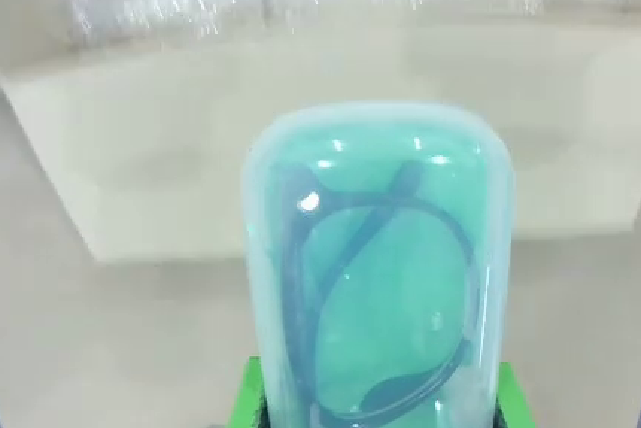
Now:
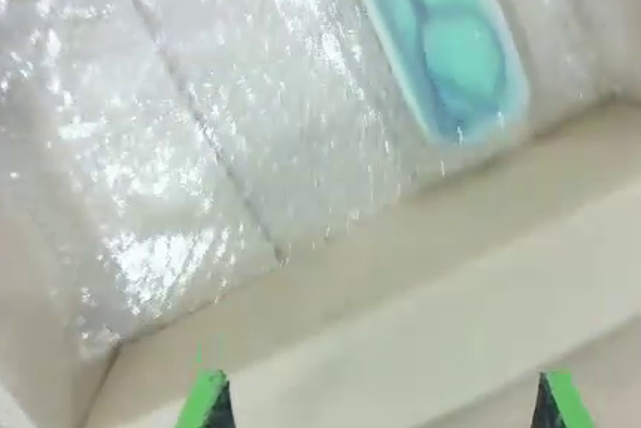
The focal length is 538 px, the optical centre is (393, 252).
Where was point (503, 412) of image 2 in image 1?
hidden
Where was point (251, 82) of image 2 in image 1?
out of view
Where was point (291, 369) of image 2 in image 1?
[234, 69]
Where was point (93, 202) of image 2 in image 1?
out of view
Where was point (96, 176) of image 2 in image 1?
out of view
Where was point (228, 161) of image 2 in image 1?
out of view
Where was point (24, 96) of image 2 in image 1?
out of view
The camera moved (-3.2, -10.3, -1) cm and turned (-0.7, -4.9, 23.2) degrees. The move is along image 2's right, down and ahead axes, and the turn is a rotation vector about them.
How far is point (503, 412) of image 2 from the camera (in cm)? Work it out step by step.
In image 1: hidden, so can't triangulate
Depth ~ 37.9 cm
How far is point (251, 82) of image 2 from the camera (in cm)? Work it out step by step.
In image 1: out of view, so can't triangulate
Depth ~ 26.6 cm
